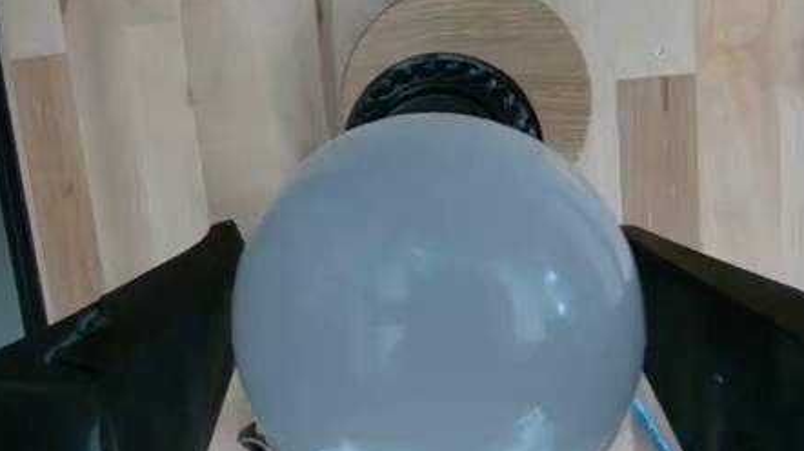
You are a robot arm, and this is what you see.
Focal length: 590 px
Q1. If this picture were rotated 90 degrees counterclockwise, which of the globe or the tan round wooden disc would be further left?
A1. The tan round wooden disc

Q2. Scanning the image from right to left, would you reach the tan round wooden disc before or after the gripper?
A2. Before

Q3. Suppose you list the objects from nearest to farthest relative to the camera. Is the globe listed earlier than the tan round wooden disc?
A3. Yes

